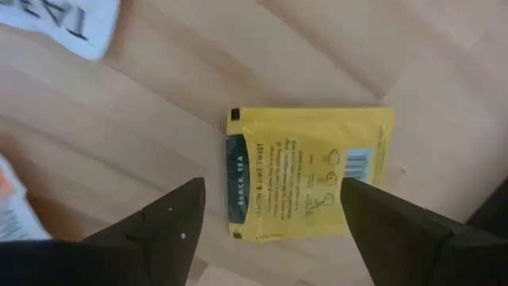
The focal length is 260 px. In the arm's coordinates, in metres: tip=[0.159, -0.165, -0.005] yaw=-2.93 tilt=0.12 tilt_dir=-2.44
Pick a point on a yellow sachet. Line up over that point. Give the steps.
Yellow sachet: at (298, 148)
Spot straight below the gripper: (272, 177)
Gap right in the image ~ 0.012 m
Gap up in the image ~ 0.013 m
Image right, in the arm's axes = (cos(yaw), sin(yaw)) = (cos(-2.93), sin(-2.93)) = (-0.978, -0.210)
Image up, in the arm's axes = (-sin(yaw), cos(yaw)) = (0.210, -0.978)
Move = gap right * image right + gap up * image up = 0.012 * (-0.978, -0.210) + 0.013 * (0.210, -0.978) = (-0.009, -0.015) m
Goal = tip + move = (0.159, -0.165) + (-0.009, -0.015) = (0.150, -0.180) m
Distance to move = sqrt((-0.009)**2 + (-0.015)**2) = 0.017 m
Lined up before moving (within 0.02 m)? 0.017 < 0.02, so yes
